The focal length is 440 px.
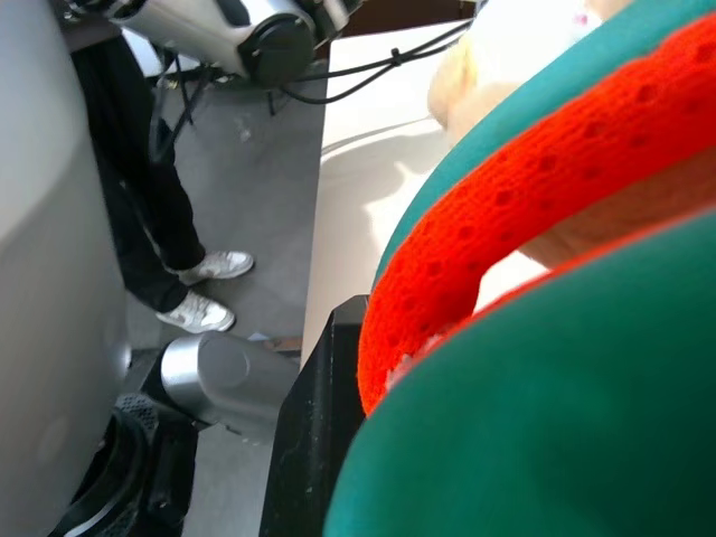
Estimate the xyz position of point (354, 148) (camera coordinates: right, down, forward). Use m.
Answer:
(0.002, -0.115, 0.421)

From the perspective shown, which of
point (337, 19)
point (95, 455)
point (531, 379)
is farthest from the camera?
point (337, 19)

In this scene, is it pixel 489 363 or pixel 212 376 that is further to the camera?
pixel 212 376

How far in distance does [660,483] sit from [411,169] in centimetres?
35.3

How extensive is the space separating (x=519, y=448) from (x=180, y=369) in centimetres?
33.9

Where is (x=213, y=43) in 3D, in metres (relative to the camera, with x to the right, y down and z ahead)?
(-0.096, -0.155, 0.302)

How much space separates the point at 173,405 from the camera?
0.342m

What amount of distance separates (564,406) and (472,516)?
0.059ft

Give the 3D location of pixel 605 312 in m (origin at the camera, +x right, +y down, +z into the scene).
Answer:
(0.029, 0.005, 0.050)

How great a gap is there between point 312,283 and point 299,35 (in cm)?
18.4

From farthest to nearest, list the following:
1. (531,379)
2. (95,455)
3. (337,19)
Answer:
(337,19) > (95,455) > (531,379)

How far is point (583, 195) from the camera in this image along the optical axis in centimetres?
5.2

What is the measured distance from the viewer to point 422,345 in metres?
0.063

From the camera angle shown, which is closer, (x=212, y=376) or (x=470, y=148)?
(x=470, y=148)

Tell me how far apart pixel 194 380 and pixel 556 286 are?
1.114 feet

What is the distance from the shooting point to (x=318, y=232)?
1.190ft

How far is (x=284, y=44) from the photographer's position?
320 mm

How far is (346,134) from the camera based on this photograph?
43.7 centimetres

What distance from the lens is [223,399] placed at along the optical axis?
0.361 m

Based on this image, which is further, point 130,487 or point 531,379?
point 130,487

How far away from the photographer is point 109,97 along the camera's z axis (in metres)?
0.847

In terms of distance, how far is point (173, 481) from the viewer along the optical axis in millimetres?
289

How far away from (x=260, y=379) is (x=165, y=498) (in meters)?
0.139
